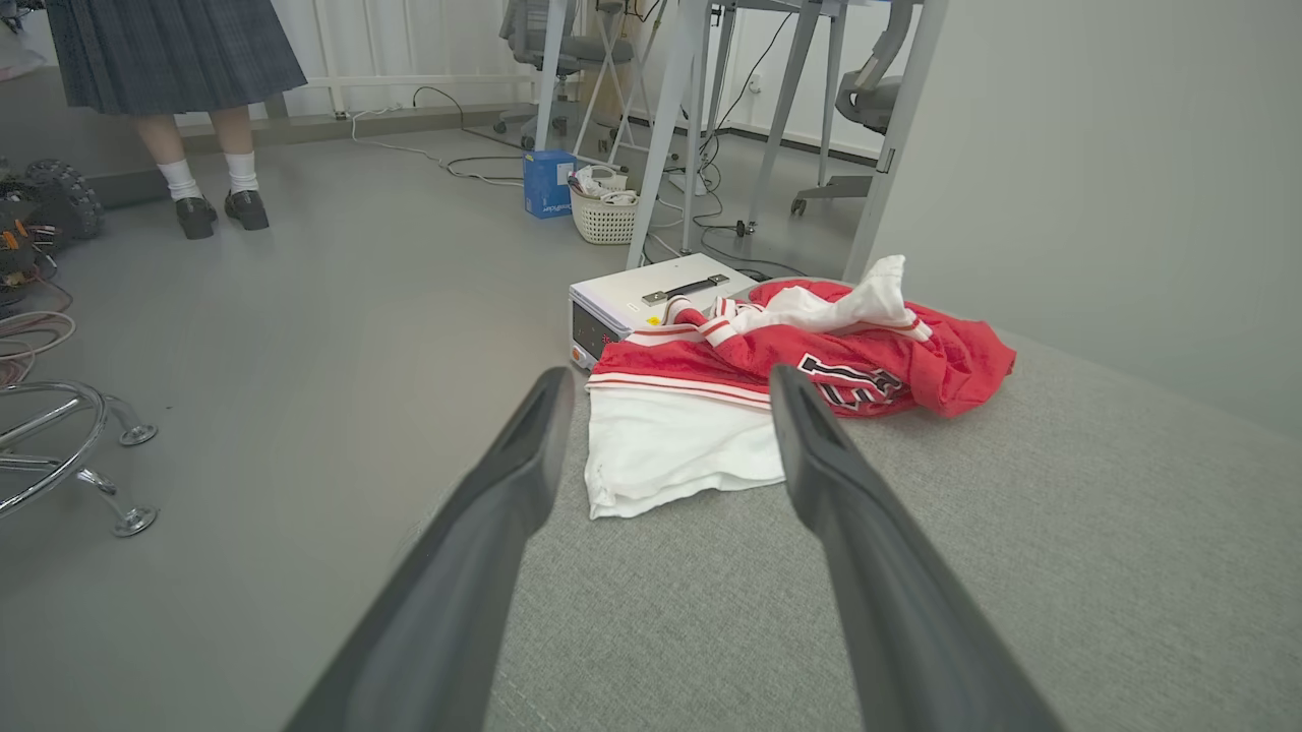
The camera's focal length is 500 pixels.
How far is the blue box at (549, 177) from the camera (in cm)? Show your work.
Real size ≈ 20.5 cm
Endpoints: (549, 149), (549, 217)
Size in the image = 217 - 149 = 68 px
Depth = focal length · real size / size in the image = 500 · 20.5 / 68 = 150.7 cm
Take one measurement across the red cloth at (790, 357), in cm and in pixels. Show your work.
Real size ≈ 28.4 cm
Endpoints: (602, 354), (1013, 362)
Size in the image = √((1013 - 602)² + (362 - 354)²) = 411 px
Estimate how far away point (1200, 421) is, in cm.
33.5
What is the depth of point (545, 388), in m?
0.10
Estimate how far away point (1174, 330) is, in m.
0.54
